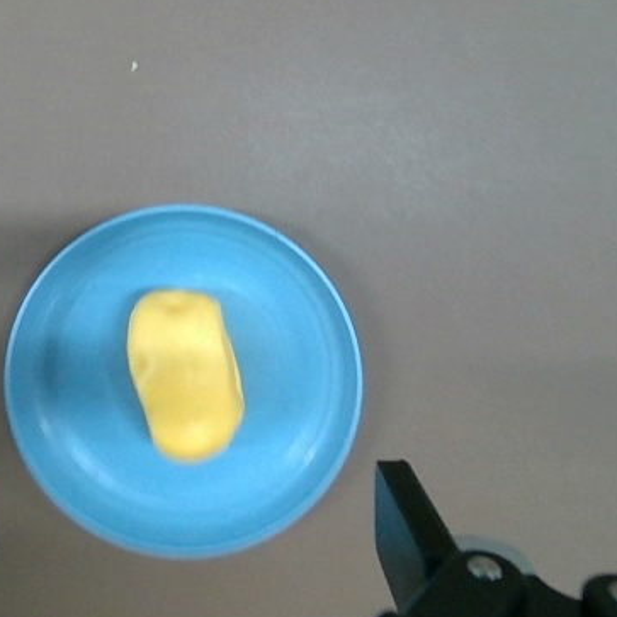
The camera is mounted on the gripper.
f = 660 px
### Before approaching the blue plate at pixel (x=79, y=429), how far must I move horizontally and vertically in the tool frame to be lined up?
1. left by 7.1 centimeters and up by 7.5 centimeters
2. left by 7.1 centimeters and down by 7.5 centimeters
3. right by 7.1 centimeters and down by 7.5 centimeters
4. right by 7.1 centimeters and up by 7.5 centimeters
2

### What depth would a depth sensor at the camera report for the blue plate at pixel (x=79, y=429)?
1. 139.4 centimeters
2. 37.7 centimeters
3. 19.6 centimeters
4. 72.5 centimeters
2

